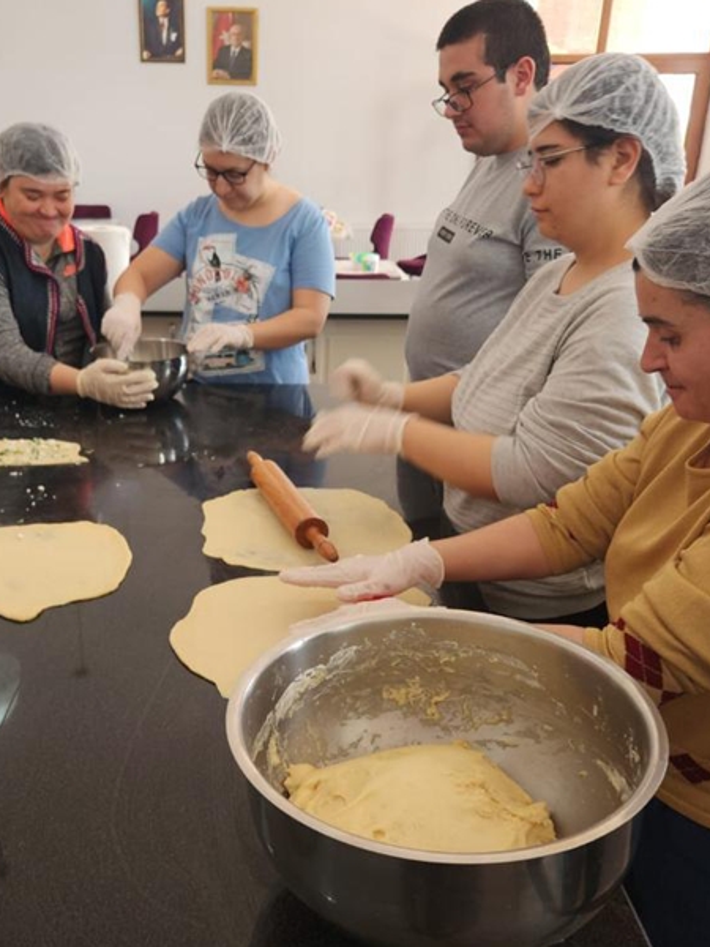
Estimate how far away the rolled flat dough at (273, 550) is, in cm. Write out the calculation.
Opposite edges: (201, 530), (410, 530)
True size: about 39.1 cm
Apparent size = 410 - 201 = 209 px
Focal length: about 810 px
Distance = focal length * true size / apparent size = 810 * 39.1 / 209 = 151.5 cm
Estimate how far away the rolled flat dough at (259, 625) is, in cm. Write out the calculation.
Opposite edges: (207, 682), (323, 589)
True size: about 22.6 cm
Apparent size = sqrt((323 - 207)^2 + (682 - 589)^2) = 149 px
Distance = focal length * true size / apparent size = 810 * 22.6 / 149 = 122.9 cm
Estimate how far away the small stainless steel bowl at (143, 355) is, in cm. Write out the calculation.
Opposite edges: (91, 360), (189, 360)
True size: about 27.3 cm
Apparent size = 189 - 91 = 98 px
Distance = focal length * true size / apparent size = 810 * 27.3 / 98 = 225.6 cm
